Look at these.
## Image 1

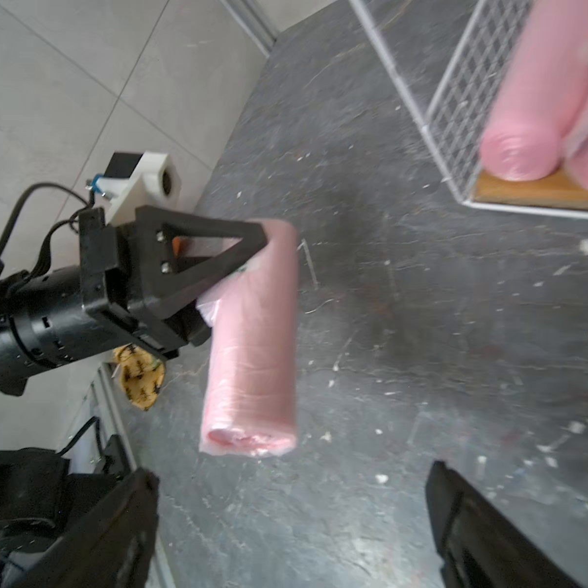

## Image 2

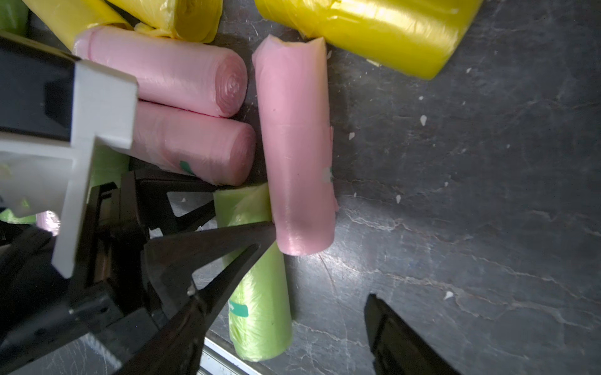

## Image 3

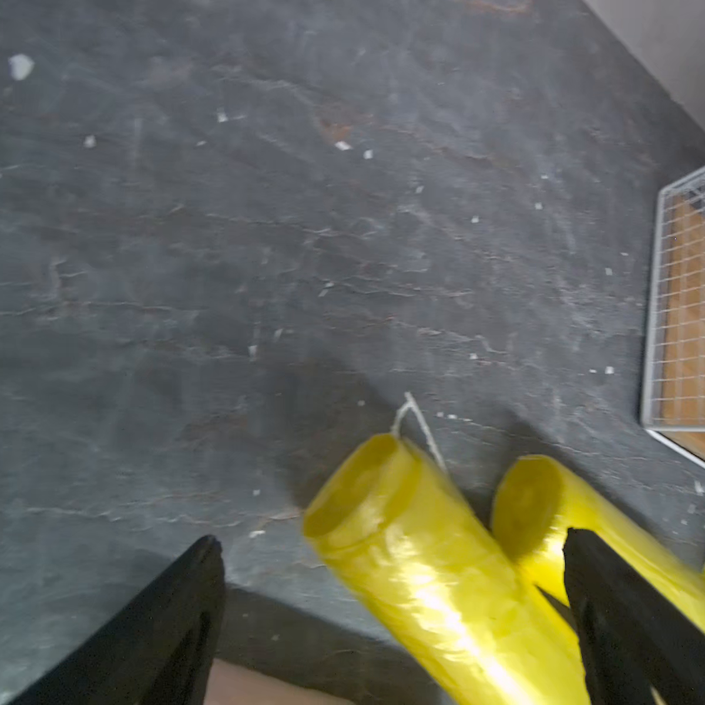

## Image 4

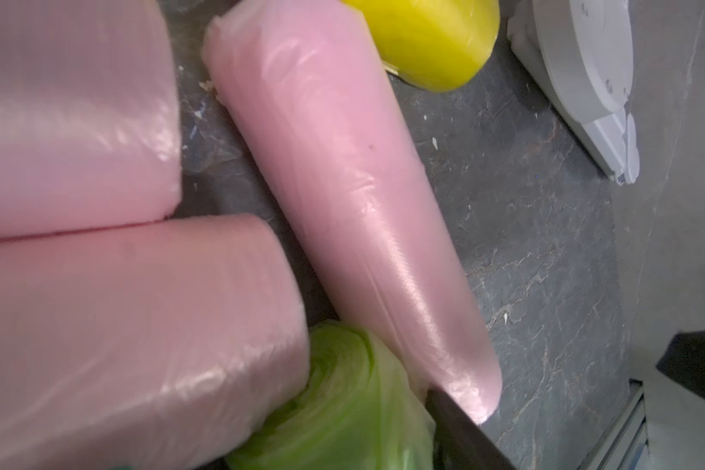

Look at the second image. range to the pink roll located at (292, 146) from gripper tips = 0.090 m.
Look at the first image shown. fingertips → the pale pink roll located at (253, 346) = 0.092 m.
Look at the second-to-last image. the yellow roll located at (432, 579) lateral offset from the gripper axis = 0.012 m right.
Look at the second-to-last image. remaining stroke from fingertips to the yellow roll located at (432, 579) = 0.022 m.
